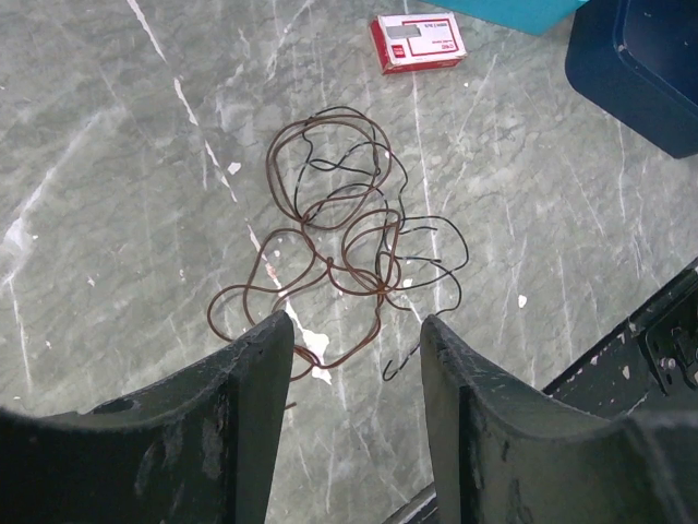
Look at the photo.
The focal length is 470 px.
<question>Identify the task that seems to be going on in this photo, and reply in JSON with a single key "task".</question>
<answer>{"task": "picking up or untangling the tangled cables on the table"}</answer>
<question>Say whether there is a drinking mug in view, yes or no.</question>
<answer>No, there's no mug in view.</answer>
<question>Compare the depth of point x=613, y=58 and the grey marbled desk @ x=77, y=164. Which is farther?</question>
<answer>point x=613, y=58</answer>
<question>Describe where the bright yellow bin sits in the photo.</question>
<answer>The bin is dark blue rather than yellow, and it sits in the upper right corner.</answer>
